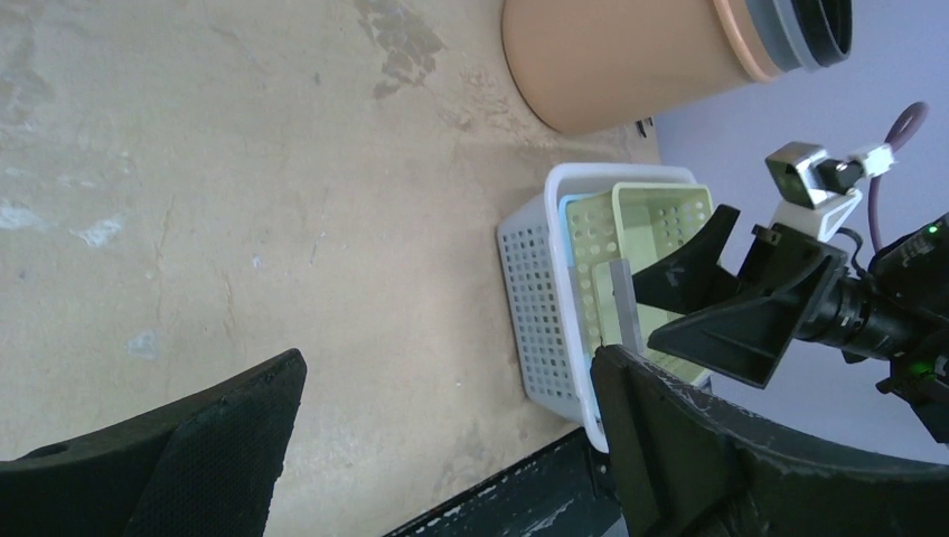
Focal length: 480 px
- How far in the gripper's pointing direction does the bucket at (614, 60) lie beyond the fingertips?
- 397 mm
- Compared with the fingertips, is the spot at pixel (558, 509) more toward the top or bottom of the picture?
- bottom
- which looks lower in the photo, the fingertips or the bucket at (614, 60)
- the fingertips
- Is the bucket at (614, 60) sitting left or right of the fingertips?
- right
